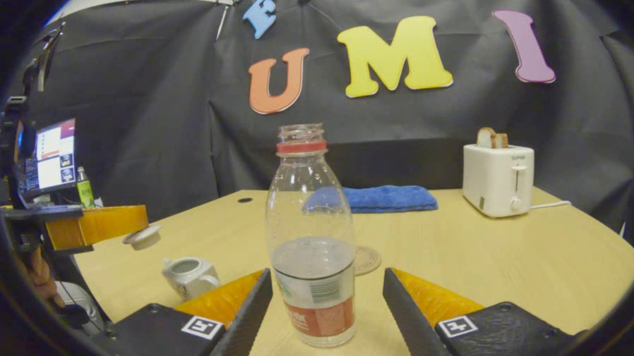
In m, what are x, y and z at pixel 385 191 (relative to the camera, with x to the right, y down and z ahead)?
(0.197, 0.045, 0.636)

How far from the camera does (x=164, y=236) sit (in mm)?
512

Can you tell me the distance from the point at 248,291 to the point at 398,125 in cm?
66.7

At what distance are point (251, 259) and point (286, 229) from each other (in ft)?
0.890

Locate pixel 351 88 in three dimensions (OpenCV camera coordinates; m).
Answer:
(0.116, -0.352, 0.723)

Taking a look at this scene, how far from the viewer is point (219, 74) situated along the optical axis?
111.2cm

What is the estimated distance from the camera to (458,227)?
380mm

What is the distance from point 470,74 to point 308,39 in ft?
2.168

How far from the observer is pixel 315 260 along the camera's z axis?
137mm

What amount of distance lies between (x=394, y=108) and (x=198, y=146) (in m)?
1.010

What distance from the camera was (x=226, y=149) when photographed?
3.618ft

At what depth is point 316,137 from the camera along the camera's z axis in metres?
0.145

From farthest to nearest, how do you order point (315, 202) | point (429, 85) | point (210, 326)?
point (429, 85) > point (315, 202) > point (210, 326)

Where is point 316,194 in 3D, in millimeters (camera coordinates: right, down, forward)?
(0, 11, 139)

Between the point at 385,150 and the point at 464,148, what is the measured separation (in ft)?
0.822

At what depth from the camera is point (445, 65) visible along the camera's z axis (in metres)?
0.525

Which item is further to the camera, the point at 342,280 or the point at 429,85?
the point at 429,85

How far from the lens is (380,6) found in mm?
599

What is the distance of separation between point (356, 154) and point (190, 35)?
4.467 feet

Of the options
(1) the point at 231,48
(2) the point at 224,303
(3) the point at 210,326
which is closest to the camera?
(3) the point at 210,326

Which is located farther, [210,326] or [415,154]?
[415,154]

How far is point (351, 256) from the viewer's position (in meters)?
0.150

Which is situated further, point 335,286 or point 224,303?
point 335,286
